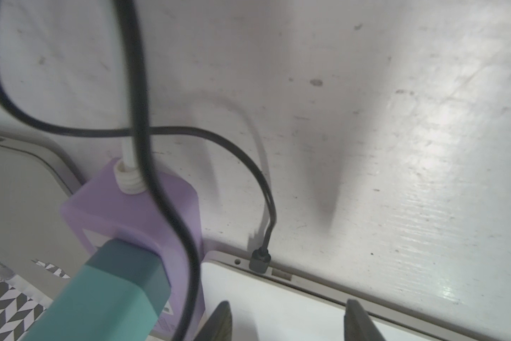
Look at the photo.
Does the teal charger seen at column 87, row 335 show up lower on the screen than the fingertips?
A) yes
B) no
A)
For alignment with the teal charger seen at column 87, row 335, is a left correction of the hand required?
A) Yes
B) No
A)
